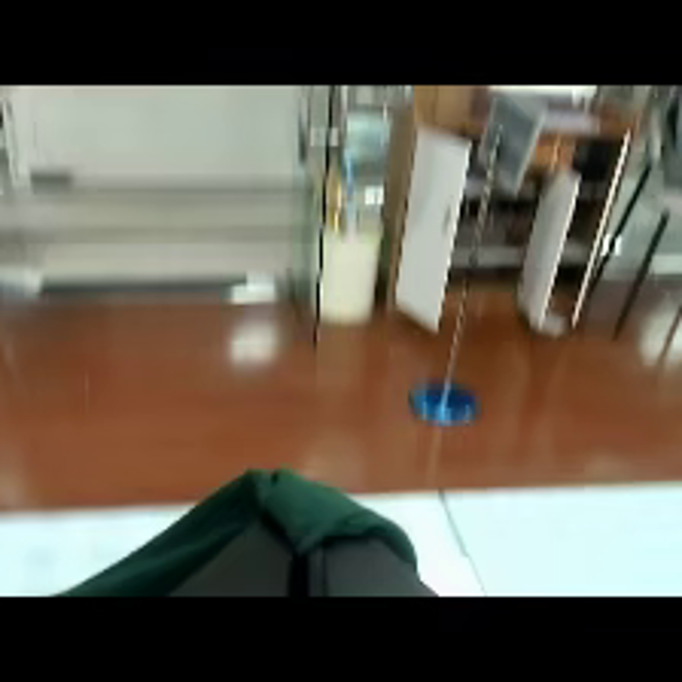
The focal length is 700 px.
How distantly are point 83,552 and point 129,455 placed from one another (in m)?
0.22

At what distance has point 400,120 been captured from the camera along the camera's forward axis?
1.42 metres

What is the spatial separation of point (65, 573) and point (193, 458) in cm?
28.7

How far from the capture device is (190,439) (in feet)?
3.72

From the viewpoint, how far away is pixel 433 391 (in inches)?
51.12

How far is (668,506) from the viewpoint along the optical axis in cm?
105.6

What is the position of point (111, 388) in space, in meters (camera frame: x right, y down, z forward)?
(-0.330, 0.016, 1.246)

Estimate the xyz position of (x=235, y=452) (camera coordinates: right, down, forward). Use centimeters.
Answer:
(-9.6, 11.6, 111.3)

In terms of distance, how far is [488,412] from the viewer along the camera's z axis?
4.127 feet

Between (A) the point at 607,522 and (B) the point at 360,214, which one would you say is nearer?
(A) the point at 607,522

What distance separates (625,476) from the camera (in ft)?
3.71

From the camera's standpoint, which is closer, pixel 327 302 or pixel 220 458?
pixel 220 458

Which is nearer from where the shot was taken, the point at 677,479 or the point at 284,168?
the point at 677,479

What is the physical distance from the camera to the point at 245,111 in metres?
1.47

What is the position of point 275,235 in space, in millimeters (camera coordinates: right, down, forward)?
(-48, -336, 1631)

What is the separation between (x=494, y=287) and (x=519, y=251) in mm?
99

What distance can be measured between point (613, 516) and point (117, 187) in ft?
3.82

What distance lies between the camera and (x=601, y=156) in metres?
1.49

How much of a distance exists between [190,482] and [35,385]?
390 mm

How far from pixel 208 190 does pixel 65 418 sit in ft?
2.14

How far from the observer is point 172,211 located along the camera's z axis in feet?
5.13
